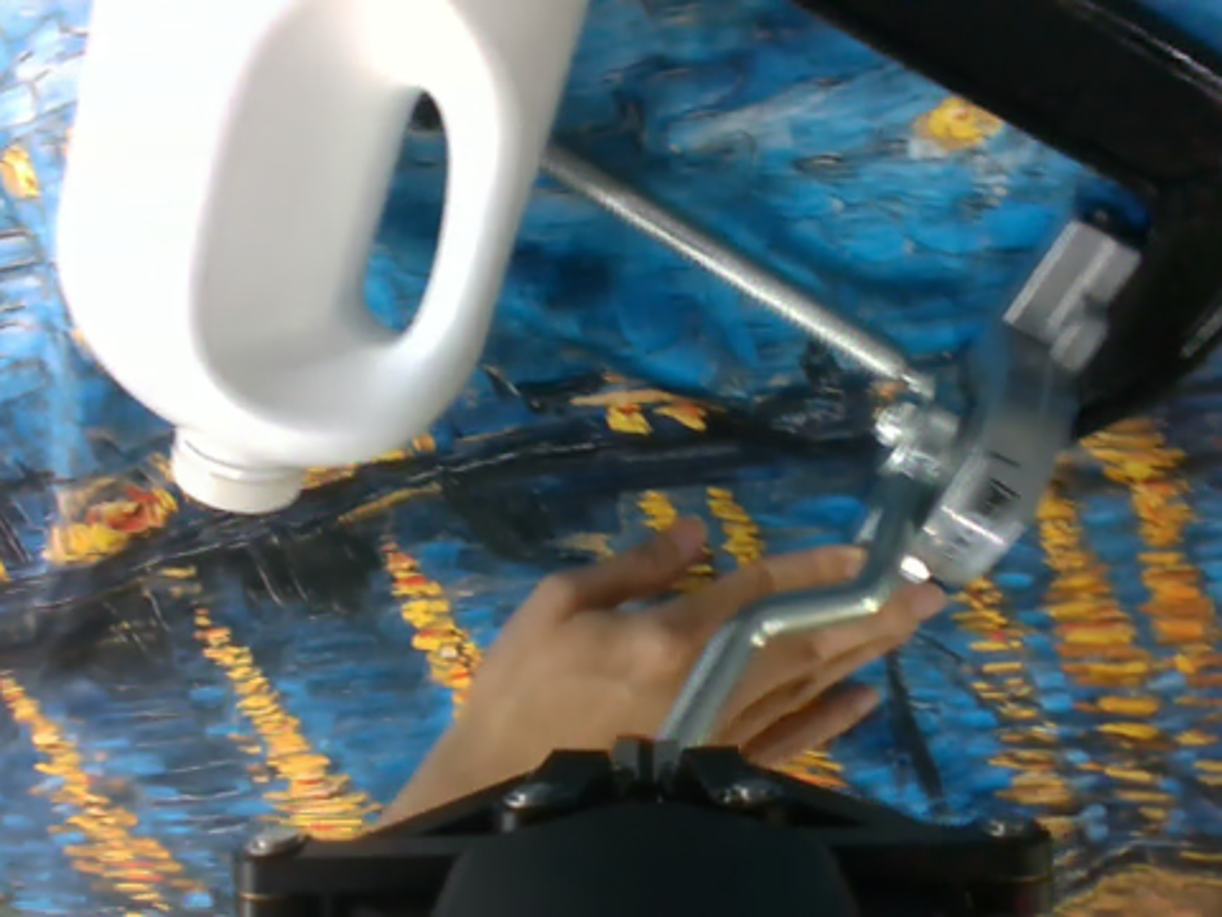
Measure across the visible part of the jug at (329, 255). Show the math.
Physical span: about 12.4 cm
Opposite edges: (57, 255), (507, 255)
Span in pixels = 507 - 57 = 450 px
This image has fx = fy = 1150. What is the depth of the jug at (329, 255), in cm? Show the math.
Depth = focal length * physical span / span in pixels = 1150 * 12.4 / 450 = 31.7 cm
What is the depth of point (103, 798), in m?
0.608
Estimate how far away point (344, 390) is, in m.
0.334
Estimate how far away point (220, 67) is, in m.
0.283
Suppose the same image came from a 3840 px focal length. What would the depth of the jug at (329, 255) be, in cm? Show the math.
Depth = focal length * physical span / span in pixels = 3840 * 12.4 / 450 = 105.8 cm
